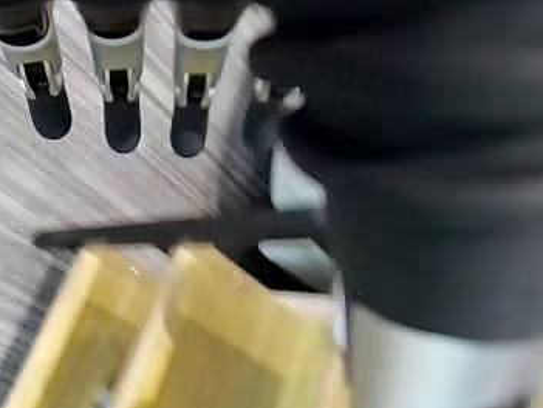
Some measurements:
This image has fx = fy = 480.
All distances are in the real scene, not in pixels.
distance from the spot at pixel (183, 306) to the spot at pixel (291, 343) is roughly 161 mm
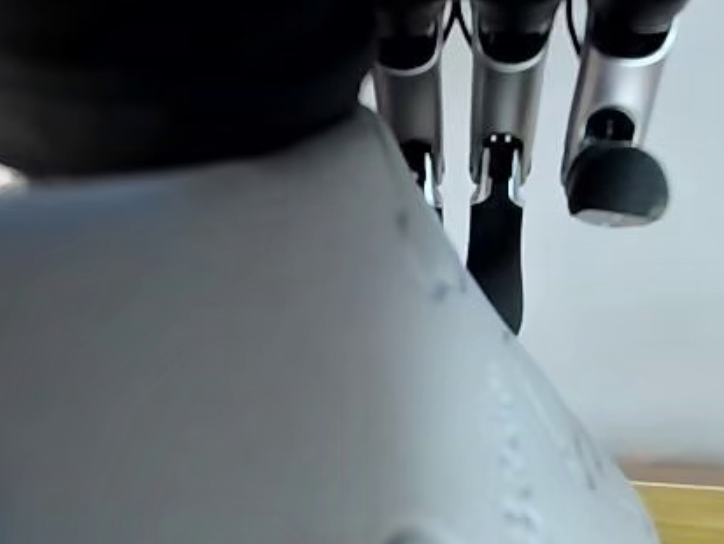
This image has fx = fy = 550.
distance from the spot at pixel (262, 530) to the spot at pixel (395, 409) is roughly 21 mm
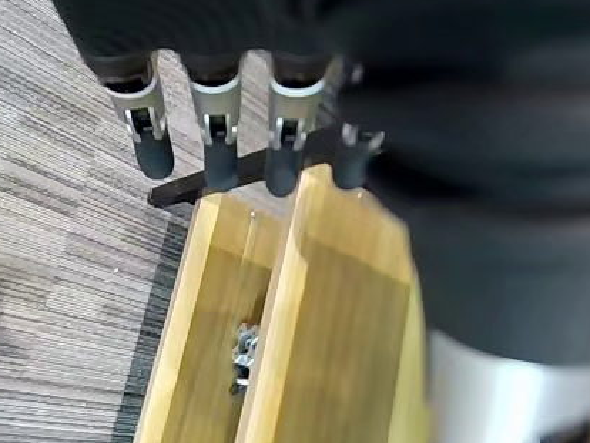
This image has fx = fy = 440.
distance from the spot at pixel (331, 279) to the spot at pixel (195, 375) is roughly 219 mm
